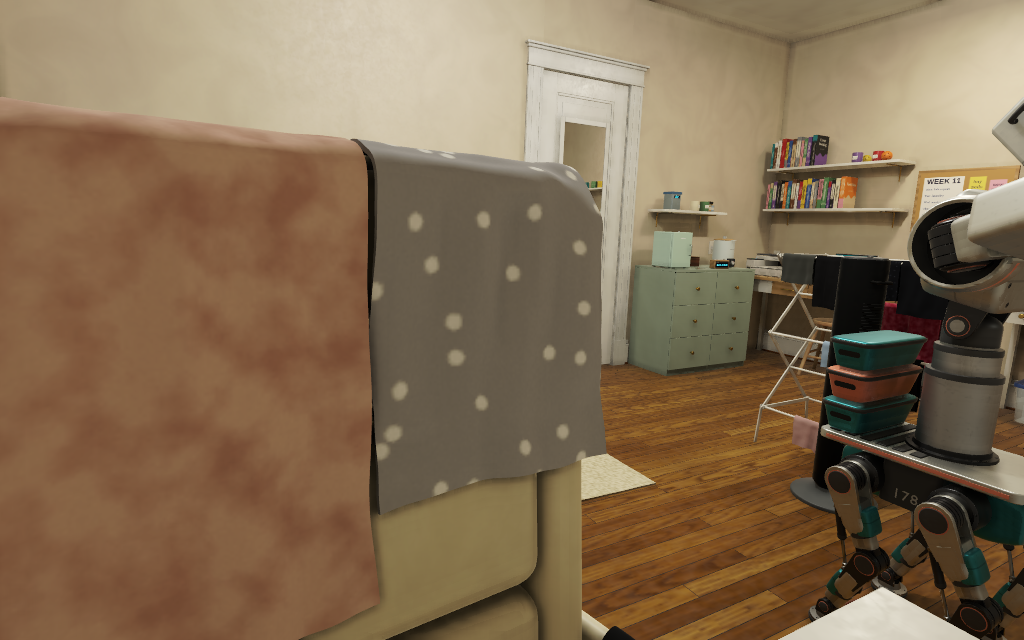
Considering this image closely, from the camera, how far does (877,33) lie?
4.417 m

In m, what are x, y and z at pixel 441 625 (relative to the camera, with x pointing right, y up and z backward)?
(-0.064, -0.277, -0.512)

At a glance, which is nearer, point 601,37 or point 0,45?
point 0,45

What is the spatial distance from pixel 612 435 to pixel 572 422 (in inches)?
102.46

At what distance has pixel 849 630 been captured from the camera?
1.720 ft

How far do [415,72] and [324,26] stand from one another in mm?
563

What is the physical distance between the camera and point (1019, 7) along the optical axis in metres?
3.663

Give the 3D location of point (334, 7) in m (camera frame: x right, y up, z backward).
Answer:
(-1.005, 1.769, -3.191)

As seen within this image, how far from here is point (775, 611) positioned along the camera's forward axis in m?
1.671

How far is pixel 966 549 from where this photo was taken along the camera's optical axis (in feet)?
4.217

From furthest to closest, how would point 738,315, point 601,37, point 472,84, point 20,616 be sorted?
point 738,315 → point 601,37 → point 472,84 → point 20,616

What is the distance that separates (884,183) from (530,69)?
9.625 ft

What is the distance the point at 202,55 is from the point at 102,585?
329.8 cm

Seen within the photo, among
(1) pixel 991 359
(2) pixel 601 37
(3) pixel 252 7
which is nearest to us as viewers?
(1) pixel 991 359

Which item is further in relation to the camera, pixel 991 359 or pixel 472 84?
pixel 472 84

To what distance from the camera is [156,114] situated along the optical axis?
2.869m

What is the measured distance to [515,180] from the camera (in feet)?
1.614

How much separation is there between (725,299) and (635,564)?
3.073m

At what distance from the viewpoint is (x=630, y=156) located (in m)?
4.354

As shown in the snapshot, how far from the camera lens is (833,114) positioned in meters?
4.749

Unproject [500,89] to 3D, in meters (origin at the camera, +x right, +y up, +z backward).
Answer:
(-0.077, 1.539, -3.762)

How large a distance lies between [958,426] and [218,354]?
1.682 metres

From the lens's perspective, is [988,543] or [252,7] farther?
[252,7]
